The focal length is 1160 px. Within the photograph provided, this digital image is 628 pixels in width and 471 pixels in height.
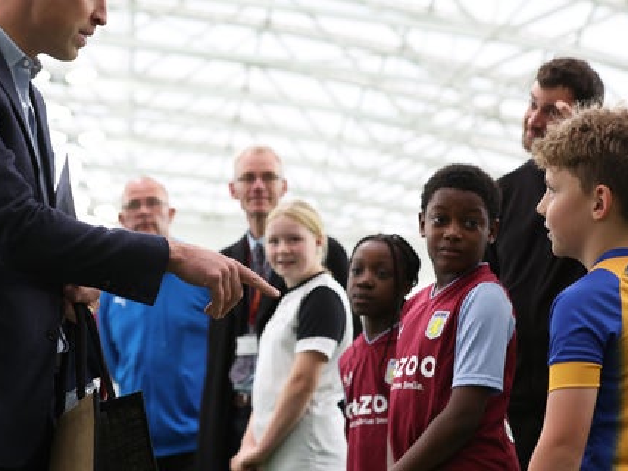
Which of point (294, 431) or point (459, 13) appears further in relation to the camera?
point (459, 13)

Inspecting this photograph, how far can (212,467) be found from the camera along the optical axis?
440 cm

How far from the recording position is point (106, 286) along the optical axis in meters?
1.97

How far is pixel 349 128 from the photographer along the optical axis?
23.7m

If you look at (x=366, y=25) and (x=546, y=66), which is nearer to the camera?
(x=546, y=66)

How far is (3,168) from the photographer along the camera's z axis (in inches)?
75.7

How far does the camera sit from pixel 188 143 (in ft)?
79.3

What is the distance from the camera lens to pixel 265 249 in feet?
15.1

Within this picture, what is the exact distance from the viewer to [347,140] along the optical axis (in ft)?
74.1

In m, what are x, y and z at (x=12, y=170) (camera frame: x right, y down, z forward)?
(-0.51, -0.11, 1.94)

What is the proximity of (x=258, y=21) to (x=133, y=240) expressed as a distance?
15.9m

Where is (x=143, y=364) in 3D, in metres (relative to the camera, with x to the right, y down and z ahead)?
(-0.70, 0.53, 4.73)

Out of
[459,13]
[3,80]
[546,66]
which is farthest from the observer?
[459,13]

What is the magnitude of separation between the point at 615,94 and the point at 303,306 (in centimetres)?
1412

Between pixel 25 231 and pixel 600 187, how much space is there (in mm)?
1108

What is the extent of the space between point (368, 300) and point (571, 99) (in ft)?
2.88

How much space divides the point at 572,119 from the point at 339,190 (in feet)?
78.8

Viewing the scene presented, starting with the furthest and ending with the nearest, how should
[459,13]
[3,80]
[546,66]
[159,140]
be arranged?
[159,140]
[459,13]
[546,66]
[3,80]

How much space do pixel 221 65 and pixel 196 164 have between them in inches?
228

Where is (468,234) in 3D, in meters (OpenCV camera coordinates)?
(0.41, 0.00, 3.09)

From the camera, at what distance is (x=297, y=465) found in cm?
402

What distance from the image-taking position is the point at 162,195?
533cm
